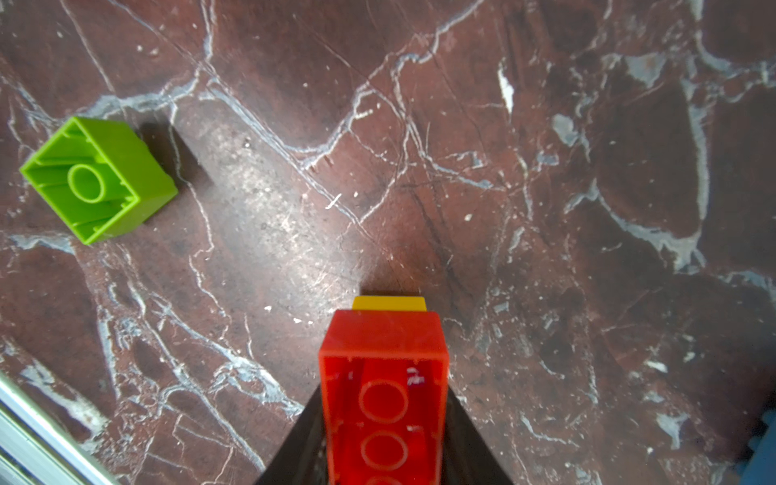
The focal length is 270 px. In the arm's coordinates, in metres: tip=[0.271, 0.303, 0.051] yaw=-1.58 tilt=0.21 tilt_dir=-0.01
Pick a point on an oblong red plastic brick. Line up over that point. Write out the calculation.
Oblong red plastic brick: at (380, 344)
Going straight down, the gripper lands at: (383, 393)
Error right in the image ≈ -0.001 m
Error up in the image ≈ 0.031 m
Image right, in the arm's axes = (cos(yaw), sin(yaw)) = (cos(-1.58), sin(-1.58)) = (-0.009, -1.000)
Image up, in the arm's axes = (-sin(yaw), cos(yaw)) = (1.000, -0.009)
Move = error right × image right + error up × image up = -0.001 × (-0.009, -1.000) + 0.031 × (1.000, -0.009) = (0.031, 0.001) m
Goal = tip + move = (0.271, 0.303) + (0.031, 0.001) = (0.302, 0.304) m
Length of the move = √(0.031² + 0.001²) = 0.031 m
Already lined up (within 0.02 m)? 0.031 ≥ 0.02, so no
